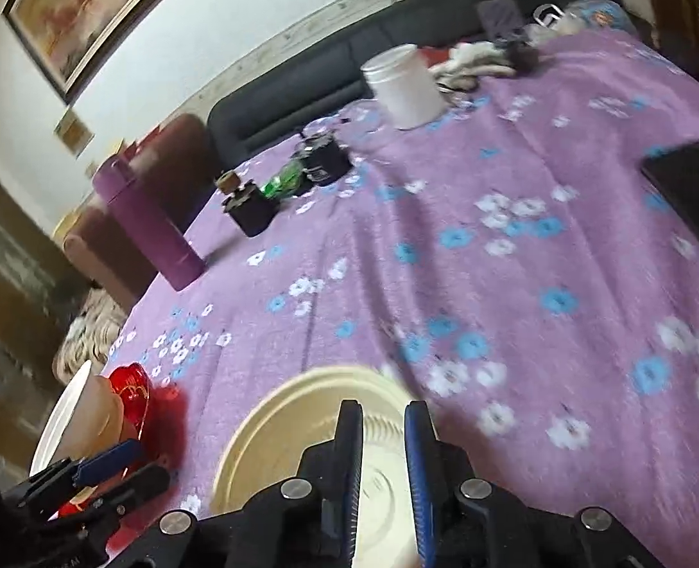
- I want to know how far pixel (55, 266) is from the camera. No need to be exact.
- roughly 285 centimeters
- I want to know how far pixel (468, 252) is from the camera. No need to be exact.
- roughly 31 centimeters
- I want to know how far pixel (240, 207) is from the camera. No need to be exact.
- roughly 53 centimeters
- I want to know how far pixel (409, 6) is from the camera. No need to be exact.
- roughly 125 centimeters
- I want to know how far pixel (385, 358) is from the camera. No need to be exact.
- roughly 27 centimeters
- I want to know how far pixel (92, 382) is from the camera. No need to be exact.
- roughly 30 centimeters
